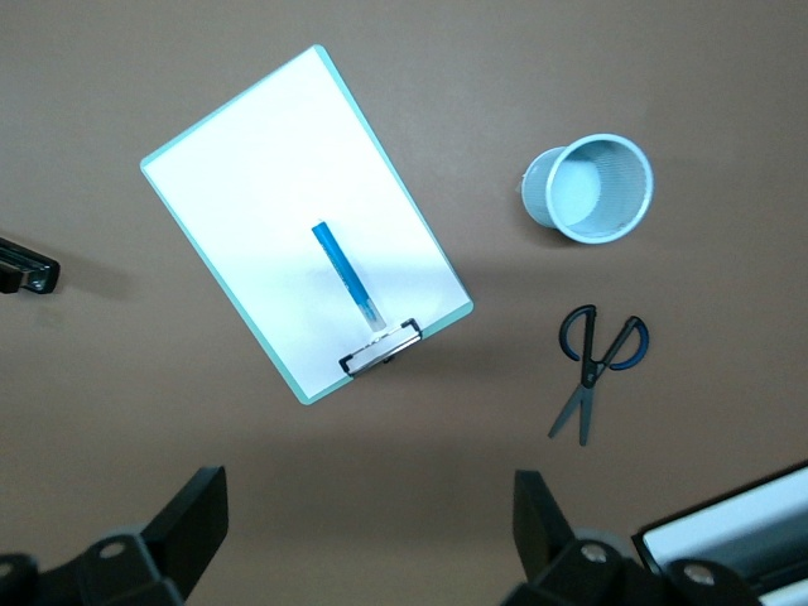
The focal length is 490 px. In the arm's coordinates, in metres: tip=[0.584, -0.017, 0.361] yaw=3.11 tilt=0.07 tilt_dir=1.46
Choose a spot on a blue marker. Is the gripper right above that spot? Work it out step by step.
Blue marker: pixel (321, 230)
Spot straight below the gripper: (395, 297)
Error right in the picture: about -0.074 m
Error up in the picture: about 0.073 m
Picture right, in the arm's axes = (cos(yaw), sin(yaw)) = (cos(3.11), sin(3.11)) = (-1.000, 0.032)
Picture up, in the arm's axes = (-sin(yaw), cos(yaw)) = (-0.032, -1.000)
Move = error right * picture right + error up * picture up = -0.074 * (-1.000, 0.032) + 0.073 * (-0.032, -1.000) = (0.072, -0.075) m
New position = tip + move = (0.584, -0.017) + (0.072, -0.075) = (0.656, -0.092) m
Length of the move = sqrt(0.072^2 + (-0.075)^2) = 0.104 m
Lined up (within 0.02 m)? 0.104 >= 0.02, so no
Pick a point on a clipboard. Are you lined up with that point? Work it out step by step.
Clipboard: pixel (287, 158)
Spot straight below the gripper: (395, 297)
Error right in the picture: about -0.108 m
Error up in the picture: about 0.145 m
Picture right, in the arm's axes = (cos(yaw), sin(yaw)) = (cos(3.11), sin(3.11)) = (-1.000, 0.032)
Picture up, in the arm's axes = (-sin(yaw), cos(yaw)) = (-0.032, -1.000)
Move = error right * picture right + error up * picture up = -0.108 * (-1.000, 0.032) + 0.145 * (-0.032, -1.000) = (0.103, -0.148) m
New position = tip + move = (0.584, -0.017) + (0.103, -0.148) = (0.687, -0.165) m
Length of the move = sqrt(0.103^2 + (-0.148)^2) = 0.180 m
Lined up (within 0.02 m)? 0.180 >= 0.02, so no
